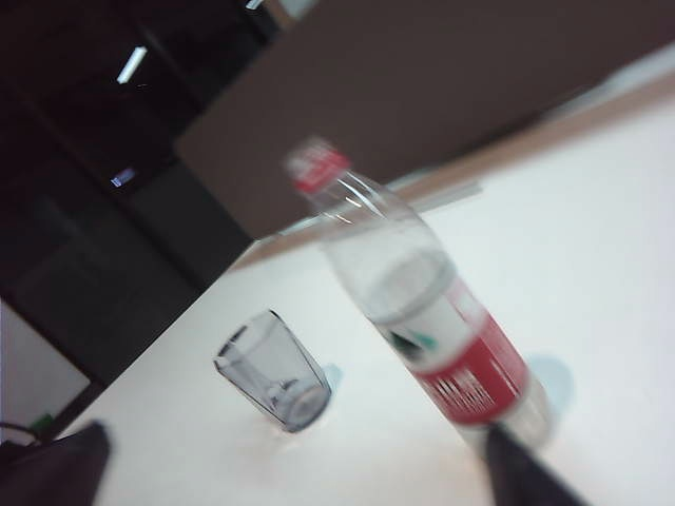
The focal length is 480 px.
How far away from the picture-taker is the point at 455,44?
0.697 meters

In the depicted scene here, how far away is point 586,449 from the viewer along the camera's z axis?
283 millimetres

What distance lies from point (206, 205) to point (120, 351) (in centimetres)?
126.9

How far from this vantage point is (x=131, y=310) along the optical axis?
11.149 feet

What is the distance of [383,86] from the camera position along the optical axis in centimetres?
80.6

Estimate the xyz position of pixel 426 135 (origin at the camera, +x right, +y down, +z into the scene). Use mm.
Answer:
(144, -201, 832)

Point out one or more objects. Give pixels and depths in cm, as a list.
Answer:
- mug (276, 370): 46.0 cm
- bottle (434, 336): 26.8 cm

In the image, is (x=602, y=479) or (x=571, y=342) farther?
(x=571, y=342)

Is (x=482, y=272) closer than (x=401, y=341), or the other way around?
(x=401, y=341)

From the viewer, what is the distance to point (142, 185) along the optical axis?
3.598 metres

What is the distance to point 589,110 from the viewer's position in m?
0.667

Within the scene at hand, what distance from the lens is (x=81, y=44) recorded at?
3500mm

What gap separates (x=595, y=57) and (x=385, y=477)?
1.873 ft

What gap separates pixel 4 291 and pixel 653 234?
3.497 metres

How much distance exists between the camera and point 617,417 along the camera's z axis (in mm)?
287

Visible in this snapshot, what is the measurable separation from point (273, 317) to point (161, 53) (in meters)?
4.018

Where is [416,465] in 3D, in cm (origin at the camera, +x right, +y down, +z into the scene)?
(5.3, 15.8, 35.5)
